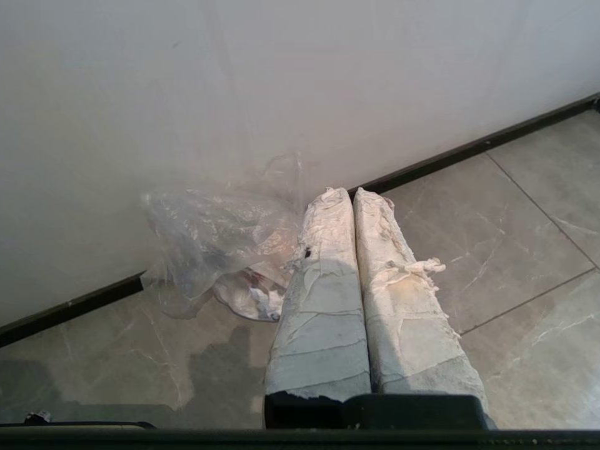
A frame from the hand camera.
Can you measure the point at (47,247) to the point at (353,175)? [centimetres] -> 58.8 cm.
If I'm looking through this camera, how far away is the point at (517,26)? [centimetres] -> 73.1 cm.
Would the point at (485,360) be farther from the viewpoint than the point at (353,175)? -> No.
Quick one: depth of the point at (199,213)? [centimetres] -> 65.4 cm.
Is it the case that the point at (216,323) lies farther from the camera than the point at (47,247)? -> Yes.
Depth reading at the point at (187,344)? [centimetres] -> 78.4 cm.
